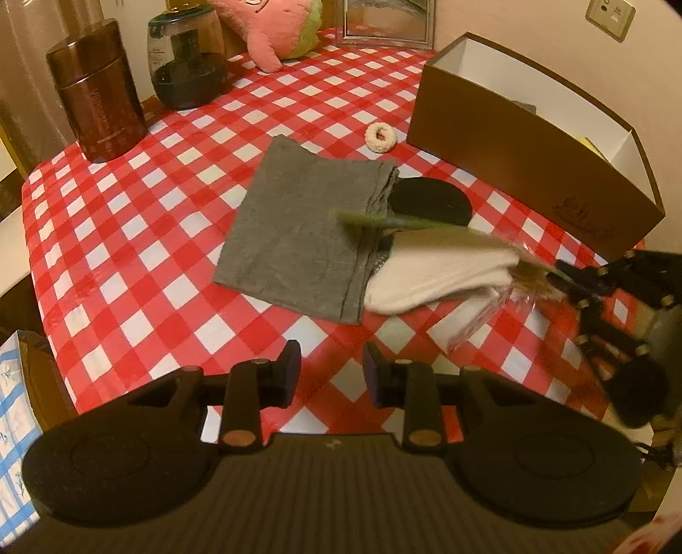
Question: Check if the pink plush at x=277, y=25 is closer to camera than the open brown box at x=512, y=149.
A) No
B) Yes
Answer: A

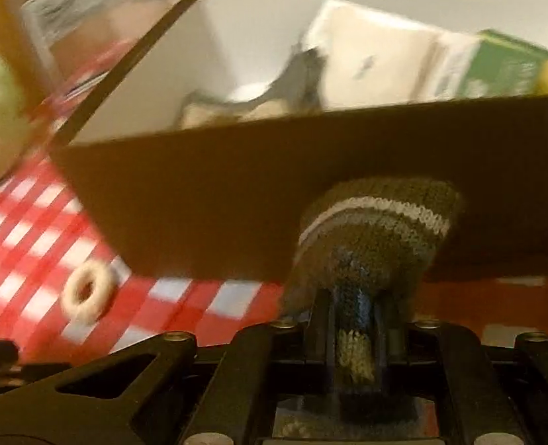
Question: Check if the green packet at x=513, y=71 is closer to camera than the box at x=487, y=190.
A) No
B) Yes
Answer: A

